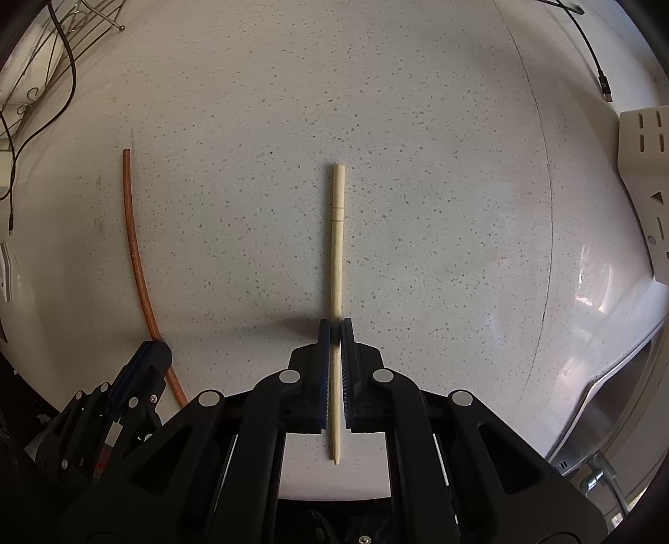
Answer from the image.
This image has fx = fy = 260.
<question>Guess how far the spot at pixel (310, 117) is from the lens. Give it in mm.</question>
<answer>Its depth is about 94 mm.</answer>
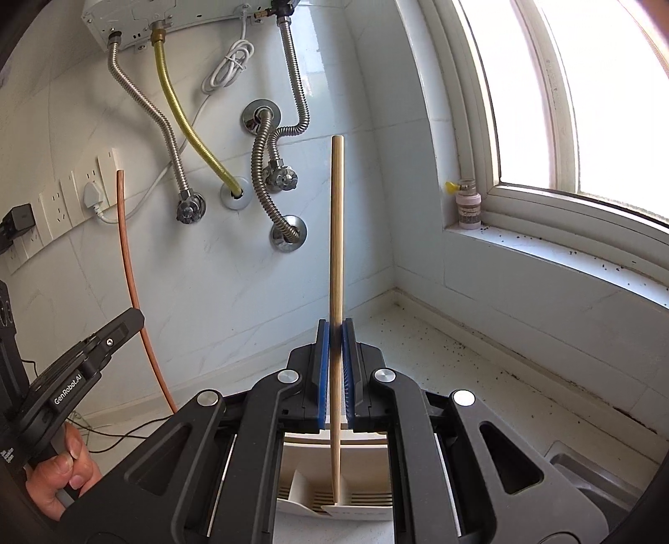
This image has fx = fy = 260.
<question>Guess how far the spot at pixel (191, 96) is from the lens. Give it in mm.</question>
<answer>Its depth is about 290 mm.</answer>
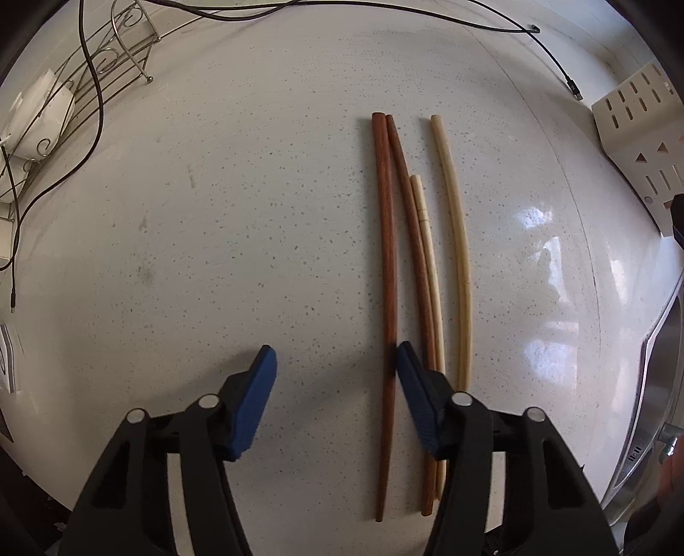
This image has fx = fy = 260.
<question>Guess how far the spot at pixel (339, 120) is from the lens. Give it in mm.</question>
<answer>Its depth is about 130 mm.</answer>
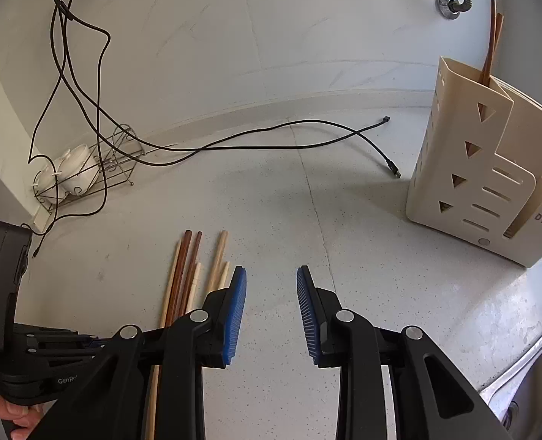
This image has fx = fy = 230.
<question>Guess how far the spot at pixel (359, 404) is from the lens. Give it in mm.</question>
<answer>Its depth is about 41 mm.</answer>
